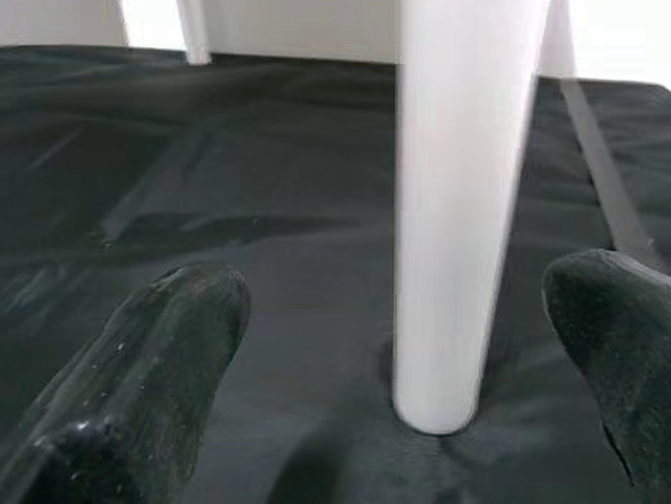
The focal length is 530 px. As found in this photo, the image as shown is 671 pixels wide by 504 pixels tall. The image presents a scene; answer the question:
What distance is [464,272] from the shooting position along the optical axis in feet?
0.406

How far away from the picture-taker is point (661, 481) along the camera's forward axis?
0.068 meters

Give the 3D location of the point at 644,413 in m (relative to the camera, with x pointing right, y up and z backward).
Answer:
(0.042, -0.022, -0.071)

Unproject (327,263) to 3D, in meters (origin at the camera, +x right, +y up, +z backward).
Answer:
(-0.003, -0.005, -0.216)

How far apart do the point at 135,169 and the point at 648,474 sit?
29.1 centimetres

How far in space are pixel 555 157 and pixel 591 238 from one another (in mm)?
115

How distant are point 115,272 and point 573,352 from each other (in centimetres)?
17.5

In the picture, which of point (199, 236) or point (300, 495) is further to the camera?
point (199, 236)

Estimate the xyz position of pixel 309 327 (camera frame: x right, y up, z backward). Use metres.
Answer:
(-0.009, -0.025, -0.178)

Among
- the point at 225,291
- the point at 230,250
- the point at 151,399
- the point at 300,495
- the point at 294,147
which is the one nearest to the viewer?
the point at 151,399

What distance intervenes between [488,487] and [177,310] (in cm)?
9.3

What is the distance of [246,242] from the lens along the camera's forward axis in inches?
9.14

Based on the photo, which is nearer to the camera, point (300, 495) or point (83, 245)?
point (300, 495)

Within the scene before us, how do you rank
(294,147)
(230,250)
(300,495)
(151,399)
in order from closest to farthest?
1. (151,399)
2. (300,495)
3. (230,250)
4. (294,147)

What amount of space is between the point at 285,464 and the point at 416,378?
0.040 metres

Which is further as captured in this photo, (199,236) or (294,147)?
(294,147)

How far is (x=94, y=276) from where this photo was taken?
208mm

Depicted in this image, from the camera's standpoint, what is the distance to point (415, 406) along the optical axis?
0.479 ft

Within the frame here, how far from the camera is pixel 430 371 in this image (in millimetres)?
139

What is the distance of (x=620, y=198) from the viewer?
28.2 centimetres

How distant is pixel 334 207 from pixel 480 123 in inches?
6.24

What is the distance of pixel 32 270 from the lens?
0.694 feet

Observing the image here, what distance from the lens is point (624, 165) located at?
1.073 feet
